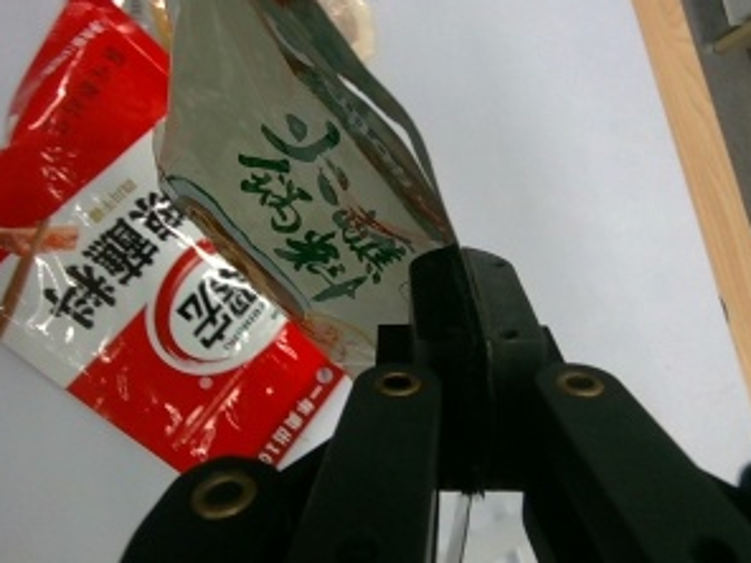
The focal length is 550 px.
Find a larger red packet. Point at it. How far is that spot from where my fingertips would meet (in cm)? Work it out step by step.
Where the fingertips would meet: pixel (453, 290), depth ~ 11.2 cm
Larger red packet: pixel (39, 229), depth ~ 24.9 cm
Forward = object depth - fingertip depth = 24.9 - 11.2 = 13.7 cm
Right of the fingertips ~ -17.8 cm
Down from the fingertips ~ -2.0 cm
Straight-line distance = sqrt(forward**2 + right**2 + down**2) = sqrt(13.7**2 + (-17.8)**2 + (-2.0)**2) = 22.6 cm
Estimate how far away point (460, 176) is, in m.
0.356
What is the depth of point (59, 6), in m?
0.281
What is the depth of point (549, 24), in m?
0.409
